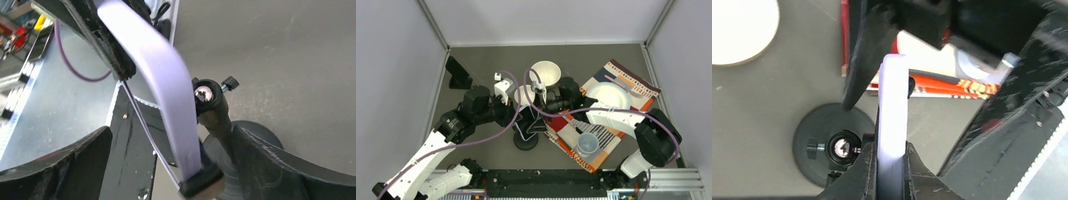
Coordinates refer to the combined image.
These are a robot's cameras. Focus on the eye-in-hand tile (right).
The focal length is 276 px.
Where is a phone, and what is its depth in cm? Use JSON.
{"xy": [893, 120], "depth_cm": 12.2}
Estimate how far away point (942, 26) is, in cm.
18.1
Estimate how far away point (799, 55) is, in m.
0.365
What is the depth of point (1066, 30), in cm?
11.0
